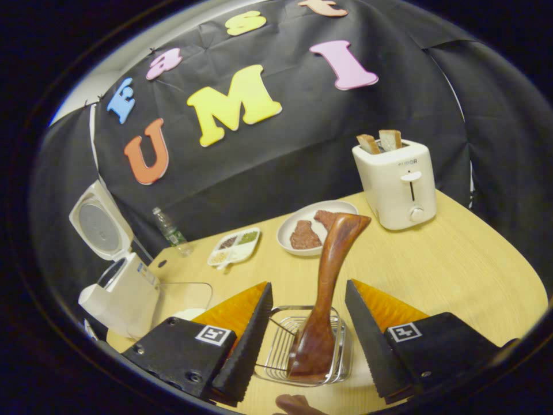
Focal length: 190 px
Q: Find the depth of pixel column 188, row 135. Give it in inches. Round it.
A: Pixel column 188, row 135 has a depth from the camera of 28 inches.
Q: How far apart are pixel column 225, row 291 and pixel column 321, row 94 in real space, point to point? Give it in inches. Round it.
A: The Euclidean distance from pixel column 225, row 291 to pixel column 321, row 94 measures 29 inches.
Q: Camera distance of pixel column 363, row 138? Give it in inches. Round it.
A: Judging by eye, pixel column 363, row 138 is 14 inches from the camera.
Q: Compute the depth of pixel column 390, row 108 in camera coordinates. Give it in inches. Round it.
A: From the viewpoint of this photo, pixel column 390, row 108 is 20 inches away.
